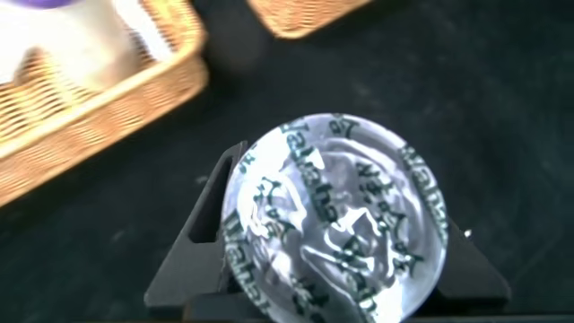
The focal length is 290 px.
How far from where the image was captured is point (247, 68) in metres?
0.290

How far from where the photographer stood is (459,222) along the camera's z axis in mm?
289

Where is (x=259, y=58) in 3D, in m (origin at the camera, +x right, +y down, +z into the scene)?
(-0.022, -0.104, 0.295)

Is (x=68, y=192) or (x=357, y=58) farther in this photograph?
(x=357, y=58)

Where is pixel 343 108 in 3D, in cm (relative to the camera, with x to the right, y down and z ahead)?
(6.4, -5.4, 29.8)

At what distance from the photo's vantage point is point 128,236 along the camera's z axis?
236 millimetres

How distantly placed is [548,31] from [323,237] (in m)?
0.513

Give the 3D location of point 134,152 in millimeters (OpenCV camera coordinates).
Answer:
(-129, -7, 254)

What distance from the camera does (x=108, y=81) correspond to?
235 millimetres

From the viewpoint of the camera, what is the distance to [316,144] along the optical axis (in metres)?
0.066

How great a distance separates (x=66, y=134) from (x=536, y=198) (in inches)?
17.66

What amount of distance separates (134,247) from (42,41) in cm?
15.8

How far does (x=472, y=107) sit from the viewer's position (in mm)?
330

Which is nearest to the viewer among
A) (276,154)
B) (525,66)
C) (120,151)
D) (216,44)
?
(276,154)

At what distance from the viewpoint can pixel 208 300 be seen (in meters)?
0.062

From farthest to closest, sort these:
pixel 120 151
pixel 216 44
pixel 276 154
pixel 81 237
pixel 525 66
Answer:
pixel 525 66 → pixel 216 44 → pixel 120 151 → pixel 81 237 → pixel 276 154

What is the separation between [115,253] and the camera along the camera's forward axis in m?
0.231

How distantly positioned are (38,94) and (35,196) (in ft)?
0.285

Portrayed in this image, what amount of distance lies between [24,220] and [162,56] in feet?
0.579

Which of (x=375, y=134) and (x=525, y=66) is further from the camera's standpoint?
(x=525, y=66)

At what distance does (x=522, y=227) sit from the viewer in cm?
30.0

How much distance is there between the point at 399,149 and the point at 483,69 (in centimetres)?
37.2

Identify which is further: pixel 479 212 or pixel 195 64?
pixel 479 212
